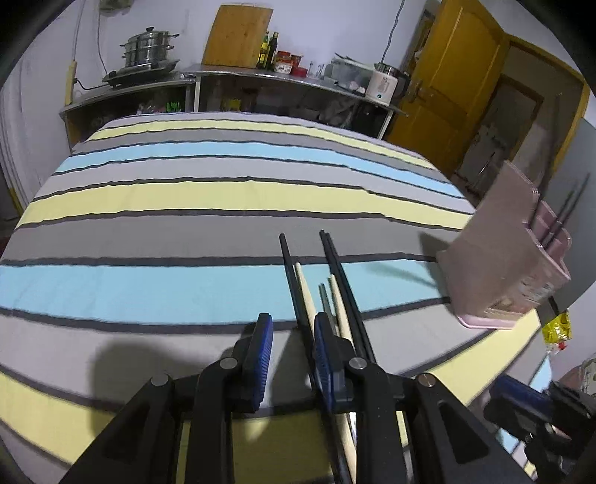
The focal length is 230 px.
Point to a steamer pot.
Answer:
(148, 48)

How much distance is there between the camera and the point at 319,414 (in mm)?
108

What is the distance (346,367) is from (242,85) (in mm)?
1406

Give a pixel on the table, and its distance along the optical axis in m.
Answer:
(186,194), 0.190 m

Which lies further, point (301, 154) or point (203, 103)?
point (203, 103)

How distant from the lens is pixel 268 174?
0.236m

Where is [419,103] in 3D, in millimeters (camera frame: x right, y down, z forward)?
(768, -969, 1012)

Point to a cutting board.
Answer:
(236, 35)

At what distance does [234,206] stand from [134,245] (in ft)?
0.302

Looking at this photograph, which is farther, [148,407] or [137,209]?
[137,209]

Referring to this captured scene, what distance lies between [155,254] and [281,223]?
10.5 centimetres

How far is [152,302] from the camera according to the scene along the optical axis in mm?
124

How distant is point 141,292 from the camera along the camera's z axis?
0.412 ft

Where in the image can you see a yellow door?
(454, 86)

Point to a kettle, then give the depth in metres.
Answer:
[383,87], 0.856 metres

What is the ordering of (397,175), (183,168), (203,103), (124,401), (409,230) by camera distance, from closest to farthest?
1. (124,401)
2. (183,168)
3. (409,230)
4. (397,175)
5. (203,103)

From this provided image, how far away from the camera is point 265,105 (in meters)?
1.127

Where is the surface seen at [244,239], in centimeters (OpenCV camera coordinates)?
(-3.9, -1.6, 17.3)

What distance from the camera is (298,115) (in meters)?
1.222

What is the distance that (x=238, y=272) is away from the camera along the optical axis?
0.154m

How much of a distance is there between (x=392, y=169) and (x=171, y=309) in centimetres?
38.1

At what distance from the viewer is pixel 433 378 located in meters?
0.062
